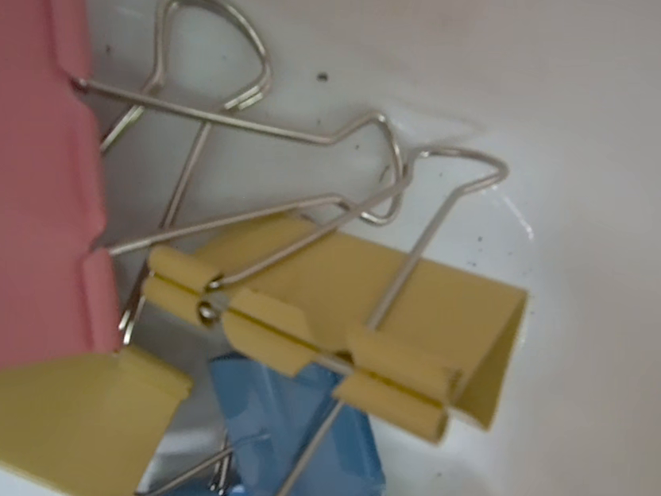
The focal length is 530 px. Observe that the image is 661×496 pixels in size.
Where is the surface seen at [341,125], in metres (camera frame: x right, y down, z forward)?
(0.002, -0.021, 0.101)

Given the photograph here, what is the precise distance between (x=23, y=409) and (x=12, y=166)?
0.037m

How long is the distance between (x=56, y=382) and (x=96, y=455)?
13mm

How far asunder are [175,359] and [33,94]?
0.049 meters

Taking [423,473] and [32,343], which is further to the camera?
[423,473]

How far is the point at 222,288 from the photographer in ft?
0.282

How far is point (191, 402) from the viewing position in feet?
0.352

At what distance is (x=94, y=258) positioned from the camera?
82 millimetres

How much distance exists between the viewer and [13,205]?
0.076 meters

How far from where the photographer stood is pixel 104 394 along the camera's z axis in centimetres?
9.1

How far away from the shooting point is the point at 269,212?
9.6 centimetres

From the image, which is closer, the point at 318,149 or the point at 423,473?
the point at 318,149

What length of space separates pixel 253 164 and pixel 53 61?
0.034 meters

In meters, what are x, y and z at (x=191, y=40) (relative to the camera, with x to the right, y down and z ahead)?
(-0.023, -0.032, 0.093)

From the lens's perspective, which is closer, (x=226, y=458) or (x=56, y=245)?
(x=56, y=245)

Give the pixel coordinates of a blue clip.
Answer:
(277, 469)

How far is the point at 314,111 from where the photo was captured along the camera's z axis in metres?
0.100

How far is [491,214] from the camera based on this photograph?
0.362ft
